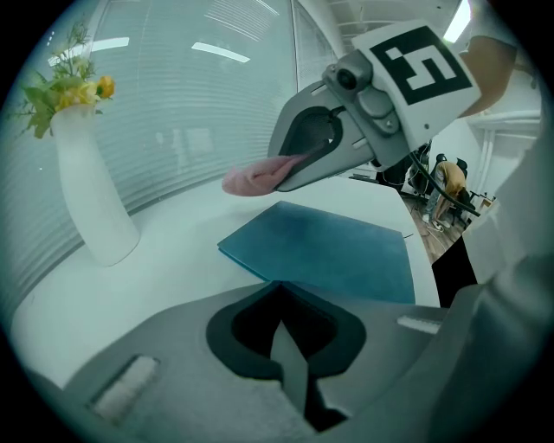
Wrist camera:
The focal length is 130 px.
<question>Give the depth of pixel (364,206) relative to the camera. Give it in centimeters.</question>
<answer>Maybe 25.3 cm.</answer>
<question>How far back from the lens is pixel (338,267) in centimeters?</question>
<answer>It's roughly 12.2 cm from the lens.</answer>
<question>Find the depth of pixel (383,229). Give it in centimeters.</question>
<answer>Somewhere near 16.6 cm.</answer>
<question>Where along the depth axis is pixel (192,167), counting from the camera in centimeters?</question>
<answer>40.4 cm.</answer>
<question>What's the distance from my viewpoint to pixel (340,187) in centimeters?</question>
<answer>35.9 cm from the camera.</answer>
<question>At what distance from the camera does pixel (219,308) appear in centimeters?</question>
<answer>5.8 cm, roughly.</answer>
